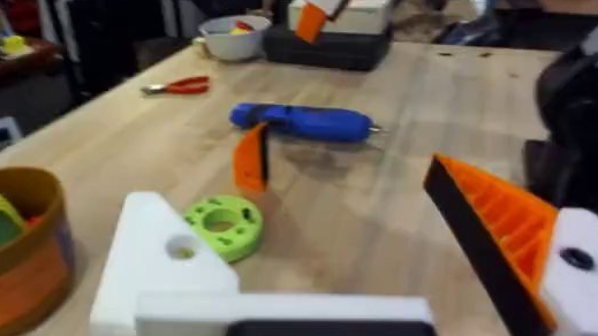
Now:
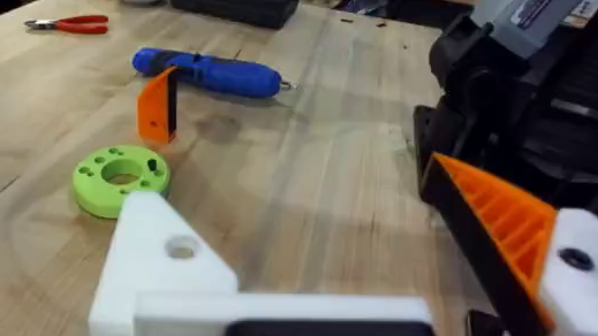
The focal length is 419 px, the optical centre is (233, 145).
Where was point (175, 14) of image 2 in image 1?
[270, 67]
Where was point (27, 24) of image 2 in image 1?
[142, 90]
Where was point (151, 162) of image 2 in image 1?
[245, 211]
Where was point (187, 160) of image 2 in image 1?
[280, 207]
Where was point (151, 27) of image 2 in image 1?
[248, 82]
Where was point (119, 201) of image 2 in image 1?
[216, 248]
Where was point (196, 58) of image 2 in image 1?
[288, 109]
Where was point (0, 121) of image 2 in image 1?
[121, 177]
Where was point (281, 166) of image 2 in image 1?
[373, 211]
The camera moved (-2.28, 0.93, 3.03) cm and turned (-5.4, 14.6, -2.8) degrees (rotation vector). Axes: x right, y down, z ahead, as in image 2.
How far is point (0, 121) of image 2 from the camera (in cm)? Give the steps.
Match in image 1: (121, 177)
Lens distortion: small
With the camera's turn undone = (121, 177) rotated by (5.4, -14.6, 2.8) degrees = (-5, 130)
Parallax in y = 130 - 121 = 9 px, too small to triangulate
Depth by eye ~ 47.9 cm
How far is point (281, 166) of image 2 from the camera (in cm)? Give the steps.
Match in image 1: (373, 211)
Lens distortion: small
With the camera's turn undone = (373, 211) rotated by (5.4, -14.6, 2.8) degrees = (258, 172)
Parallax in x = 258 - 281 = -23 px
Pixels from centre = 258 - 233 = 25 px
Depth = (focal length * move right - pixels from centre * move ahead) / parallax = (419 * (-2.28) - 25 * 3.03) / (-23) = (-955.32 - 75.75) / (-23) = -1031.07 / (-23) = 44.8 cm
